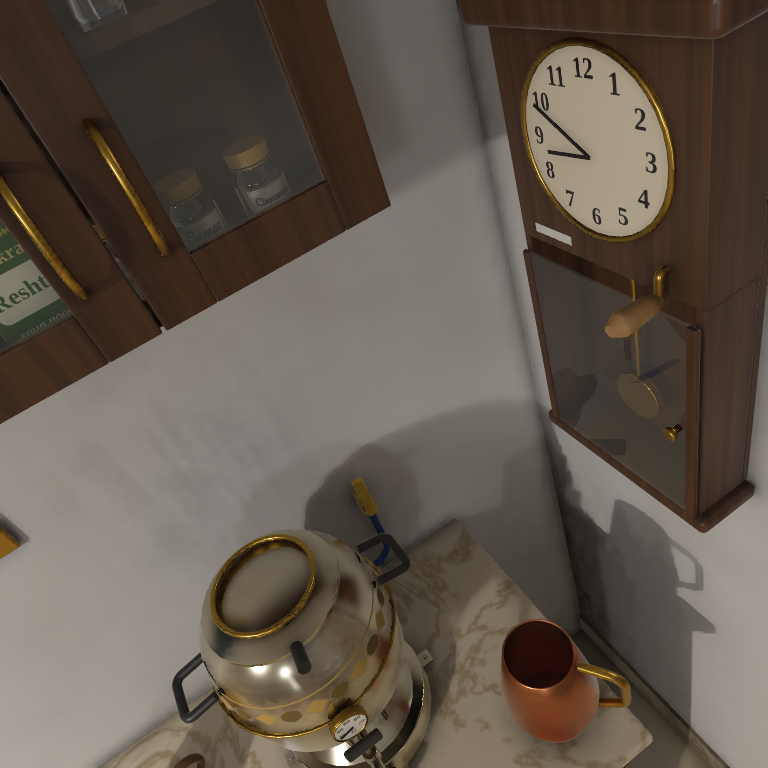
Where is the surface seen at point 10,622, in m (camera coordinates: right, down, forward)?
(-0.564, 0.360, 0.958)

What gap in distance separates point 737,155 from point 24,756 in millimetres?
1364

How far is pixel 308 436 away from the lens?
42.10 inches

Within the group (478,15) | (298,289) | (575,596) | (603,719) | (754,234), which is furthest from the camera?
(575,596)

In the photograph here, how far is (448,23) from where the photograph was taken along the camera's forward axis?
2.802 feet

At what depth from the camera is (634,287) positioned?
77.4 centimetres

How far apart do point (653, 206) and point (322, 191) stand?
0.330 meters

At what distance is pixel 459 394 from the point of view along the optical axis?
1.198 m

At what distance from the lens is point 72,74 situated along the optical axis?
20.29 inches

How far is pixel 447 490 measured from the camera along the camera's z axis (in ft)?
4.311

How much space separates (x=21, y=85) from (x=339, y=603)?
67.0 cm

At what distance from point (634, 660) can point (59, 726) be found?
1.375 meters

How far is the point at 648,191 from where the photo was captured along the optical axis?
606 millimetres

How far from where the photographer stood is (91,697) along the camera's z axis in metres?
1.107

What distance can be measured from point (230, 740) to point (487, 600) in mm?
533

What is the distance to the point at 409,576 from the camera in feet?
4.236

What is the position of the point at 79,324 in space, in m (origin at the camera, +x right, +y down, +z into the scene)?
(-0.293, -0.057, 0.610)

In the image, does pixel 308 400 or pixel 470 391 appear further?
pixel 470 391

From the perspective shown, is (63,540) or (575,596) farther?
(575,596)

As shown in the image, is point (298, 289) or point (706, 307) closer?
point (706, 307)

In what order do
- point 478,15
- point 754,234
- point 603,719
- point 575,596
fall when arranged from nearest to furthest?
point 754,234, point 478,15, point 603,719, point 575,596

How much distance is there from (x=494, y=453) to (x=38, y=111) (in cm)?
103.2

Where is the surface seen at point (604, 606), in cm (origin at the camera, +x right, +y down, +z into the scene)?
(57.9, 58.4, 166.6)
